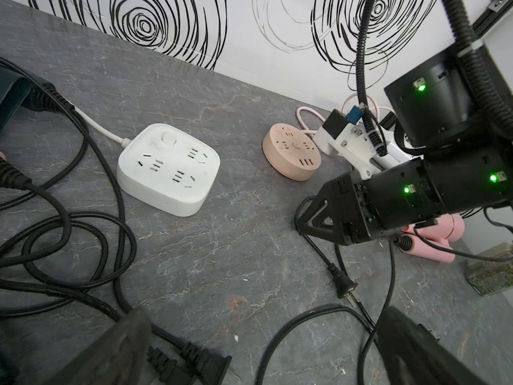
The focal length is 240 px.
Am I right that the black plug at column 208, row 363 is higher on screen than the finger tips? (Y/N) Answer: N
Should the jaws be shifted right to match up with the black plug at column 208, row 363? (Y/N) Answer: N
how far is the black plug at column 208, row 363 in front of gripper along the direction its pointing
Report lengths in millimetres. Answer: about 45 millimetres
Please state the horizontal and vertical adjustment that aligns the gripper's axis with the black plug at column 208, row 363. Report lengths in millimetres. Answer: left by 46 millimetres; down by 121 millimetres
